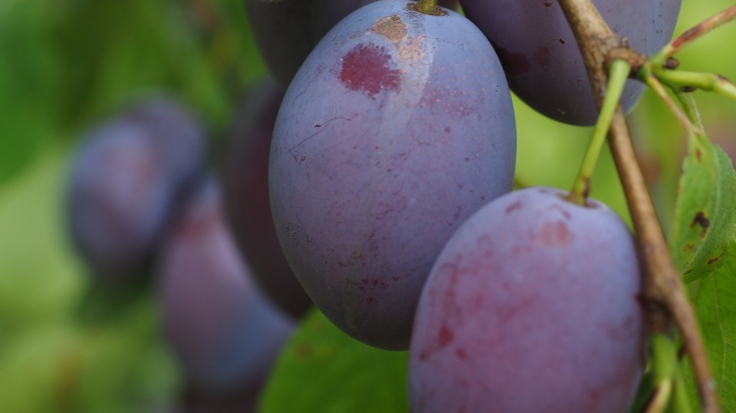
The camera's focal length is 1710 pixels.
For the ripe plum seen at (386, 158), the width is 30 millimetres.
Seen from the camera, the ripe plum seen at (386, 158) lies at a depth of 214 millimetres.
